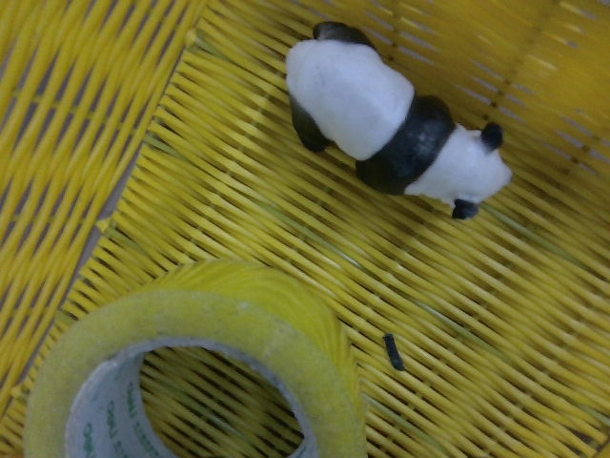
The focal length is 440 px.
(1) Point (510,218) is less than 0.07 m from camera, true? Yes or no?
Solution: no
(2) Point (459,190) is less than 0.3 m from camera, true? Yes or no?
Solution: yes
(3) Point (273,265) is less than 0.09 m from camera, true? Yes or no?
Solution: no
(4) Point (47,76) is less than 0.3 m from camera, true? Yes or no?
Solution: yes
(5) Point (416,65) is less than 0.3 m from camera, true? Yes or no?
Solution: yes
(6) Point (603,430) is less than 0.07 m from camera, true? Yes or no?
Solution: no
(7) what's the real distance point (510,218) to point (484,156)
Solution: As the crow flies, point (510,218) to point (484,156) is 0.045 m.
